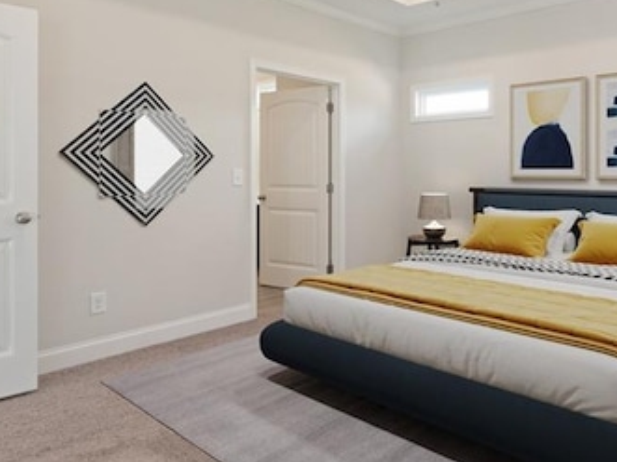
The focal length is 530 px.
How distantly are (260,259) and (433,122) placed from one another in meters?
2.47

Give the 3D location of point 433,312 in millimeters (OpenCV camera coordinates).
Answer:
(599, 379, 2505)

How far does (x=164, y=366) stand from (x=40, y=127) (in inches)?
65.1

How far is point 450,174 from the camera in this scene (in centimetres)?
522

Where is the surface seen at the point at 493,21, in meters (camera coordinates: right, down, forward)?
(1.76, -2.01, 4.72)

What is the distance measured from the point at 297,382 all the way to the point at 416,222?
2.88 metres

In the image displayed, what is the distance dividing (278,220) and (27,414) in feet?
10.3

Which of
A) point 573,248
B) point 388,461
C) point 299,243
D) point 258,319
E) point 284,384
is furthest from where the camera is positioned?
point 299,243

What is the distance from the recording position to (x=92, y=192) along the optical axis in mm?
3861

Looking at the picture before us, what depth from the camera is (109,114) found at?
12.6 ft

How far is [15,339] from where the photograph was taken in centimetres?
343

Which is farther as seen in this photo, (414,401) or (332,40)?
(332,40)

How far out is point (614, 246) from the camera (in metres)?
3.20

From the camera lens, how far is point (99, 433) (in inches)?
113

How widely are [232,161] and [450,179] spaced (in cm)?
214

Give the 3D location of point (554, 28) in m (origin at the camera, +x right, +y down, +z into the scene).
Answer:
(2.16, -1.78, 4.25)

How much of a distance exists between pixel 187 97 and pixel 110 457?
2520mm

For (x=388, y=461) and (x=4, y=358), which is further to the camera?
(x=4, y=358)

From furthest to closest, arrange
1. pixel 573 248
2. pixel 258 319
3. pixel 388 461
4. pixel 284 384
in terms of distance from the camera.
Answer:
pixel 258 319 → pixel 573 248 → pixel 284 384 → pixel 388 461

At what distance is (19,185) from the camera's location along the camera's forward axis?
338 centimetres

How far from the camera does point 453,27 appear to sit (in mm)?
5056

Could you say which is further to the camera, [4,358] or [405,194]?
[405,194]

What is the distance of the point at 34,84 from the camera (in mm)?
3346
